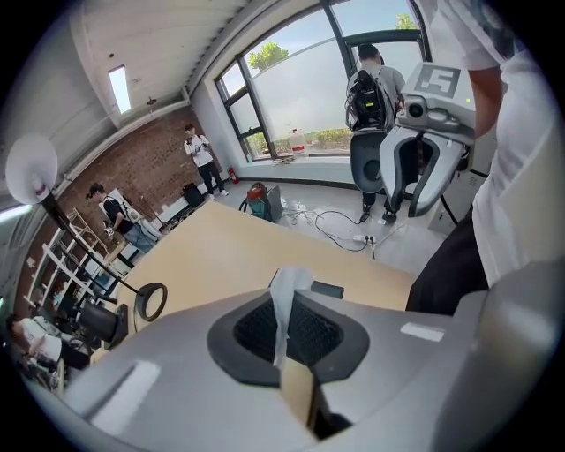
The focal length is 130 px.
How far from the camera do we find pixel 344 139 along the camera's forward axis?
1.61m

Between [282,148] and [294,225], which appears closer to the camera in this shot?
[294,225]

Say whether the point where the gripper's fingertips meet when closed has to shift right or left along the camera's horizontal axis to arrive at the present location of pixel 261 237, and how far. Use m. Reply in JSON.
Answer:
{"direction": "left", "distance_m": 0.072}

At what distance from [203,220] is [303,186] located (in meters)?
1.85

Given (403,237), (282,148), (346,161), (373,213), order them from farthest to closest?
(282,148), (346,161), (373,213), (403,237)

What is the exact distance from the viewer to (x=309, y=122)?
68.36 inches

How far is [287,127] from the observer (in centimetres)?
201.0

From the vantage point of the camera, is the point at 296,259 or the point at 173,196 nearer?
the point at 296,259

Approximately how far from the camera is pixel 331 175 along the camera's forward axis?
179.5 centimetres

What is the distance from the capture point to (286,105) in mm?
1724

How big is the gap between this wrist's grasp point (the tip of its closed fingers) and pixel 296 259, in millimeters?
214

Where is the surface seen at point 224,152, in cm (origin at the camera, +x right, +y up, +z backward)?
(-152.5, 191.2, -310.5)

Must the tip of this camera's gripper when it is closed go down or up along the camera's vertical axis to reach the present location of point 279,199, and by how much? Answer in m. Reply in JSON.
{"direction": "up", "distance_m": 0.363}

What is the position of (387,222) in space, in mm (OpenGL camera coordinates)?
(1124, 25, -1199)

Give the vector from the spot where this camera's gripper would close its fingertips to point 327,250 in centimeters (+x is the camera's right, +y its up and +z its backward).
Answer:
(10.3, -1.0, -20.0)

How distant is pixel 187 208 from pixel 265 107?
3112mm

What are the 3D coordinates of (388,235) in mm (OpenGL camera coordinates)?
(1044, -107, -1099)

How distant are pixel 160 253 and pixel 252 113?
290.3cm

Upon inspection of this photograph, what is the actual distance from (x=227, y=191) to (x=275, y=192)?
223.0 cm

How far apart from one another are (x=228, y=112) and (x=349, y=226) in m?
3.43

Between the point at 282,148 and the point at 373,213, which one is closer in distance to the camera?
the point at 373,213

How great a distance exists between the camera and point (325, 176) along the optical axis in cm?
187.2

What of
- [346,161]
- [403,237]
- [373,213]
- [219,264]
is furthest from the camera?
[346,161]

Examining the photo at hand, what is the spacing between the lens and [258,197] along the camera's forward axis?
1.50m

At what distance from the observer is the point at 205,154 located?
235.5 centimetres

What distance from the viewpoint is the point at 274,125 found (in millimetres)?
2135

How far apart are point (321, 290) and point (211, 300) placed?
28.4 cm
